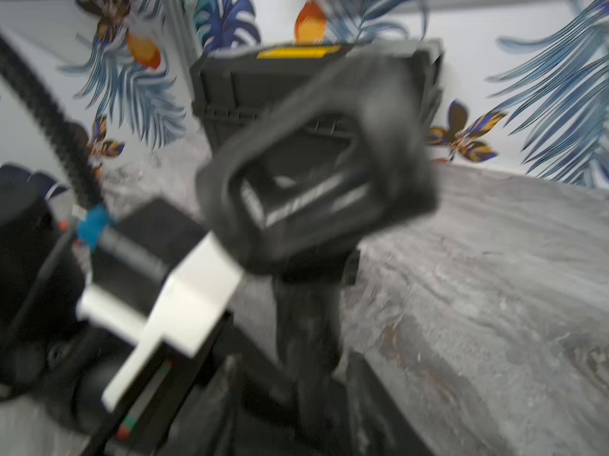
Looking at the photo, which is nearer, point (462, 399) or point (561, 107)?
point (462, 399)

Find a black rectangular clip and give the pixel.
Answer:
(319, 165)

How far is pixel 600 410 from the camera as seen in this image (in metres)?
0.20

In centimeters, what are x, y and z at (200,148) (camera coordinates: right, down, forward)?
(-26.1, -18.7, 62.7)

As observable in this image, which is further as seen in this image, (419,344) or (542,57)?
(542,57)

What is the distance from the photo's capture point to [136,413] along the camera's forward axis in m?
0.11

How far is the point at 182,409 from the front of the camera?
0.12 metres

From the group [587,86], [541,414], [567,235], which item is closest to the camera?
[541,414]

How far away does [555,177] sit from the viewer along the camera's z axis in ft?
1.48

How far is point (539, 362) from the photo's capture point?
0.23 meters

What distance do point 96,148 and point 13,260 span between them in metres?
0.62

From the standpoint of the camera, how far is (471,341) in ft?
0.79

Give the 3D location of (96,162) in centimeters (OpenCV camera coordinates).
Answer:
(-49.9, -14.8, 59.4)

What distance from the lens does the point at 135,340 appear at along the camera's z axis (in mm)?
97

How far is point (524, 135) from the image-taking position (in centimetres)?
44.1

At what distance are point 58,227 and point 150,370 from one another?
0.09m

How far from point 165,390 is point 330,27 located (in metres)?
0.59

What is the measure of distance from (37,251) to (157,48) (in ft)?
2.37
